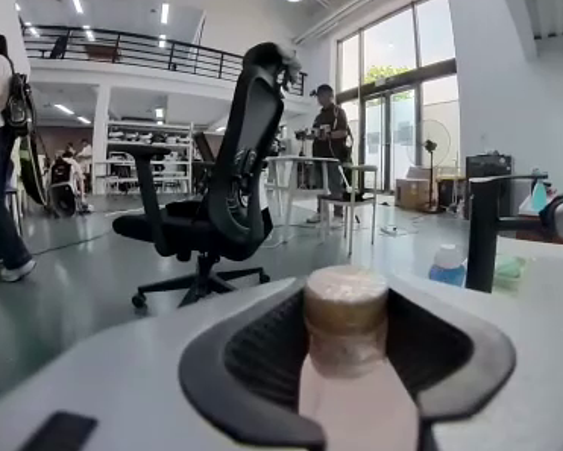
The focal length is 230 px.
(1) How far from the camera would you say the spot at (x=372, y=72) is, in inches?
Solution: 173.3
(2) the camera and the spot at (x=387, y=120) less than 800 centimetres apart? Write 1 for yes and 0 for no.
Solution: 1
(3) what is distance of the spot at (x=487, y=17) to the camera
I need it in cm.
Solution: 165.5
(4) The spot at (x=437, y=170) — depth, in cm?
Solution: 348.3
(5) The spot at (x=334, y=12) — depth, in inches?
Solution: 155.1
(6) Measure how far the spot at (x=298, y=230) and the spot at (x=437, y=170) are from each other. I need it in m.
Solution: 3.023
